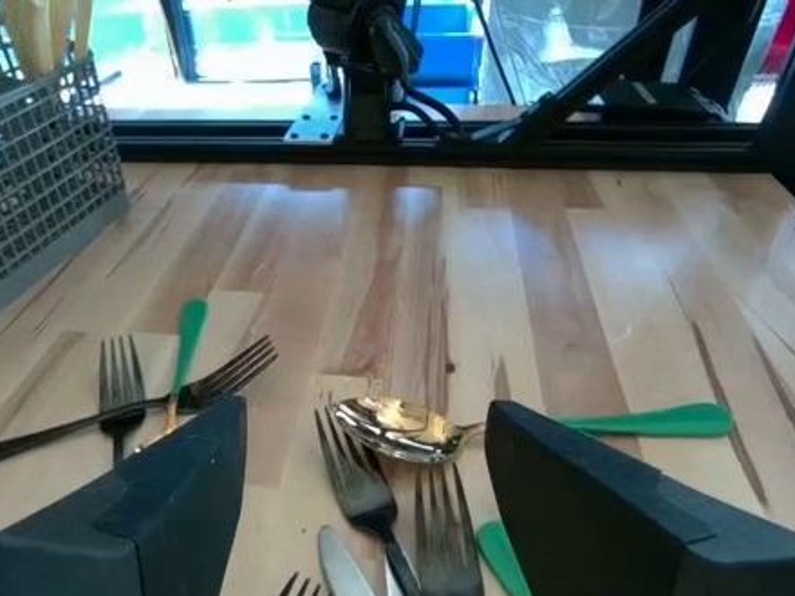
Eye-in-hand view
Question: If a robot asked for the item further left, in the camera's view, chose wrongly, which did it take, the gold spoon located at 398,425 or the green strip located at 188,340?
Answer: the gold spoon

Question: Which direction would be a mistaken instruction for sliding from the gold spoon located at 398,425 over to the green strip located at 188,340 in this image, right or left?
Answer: right

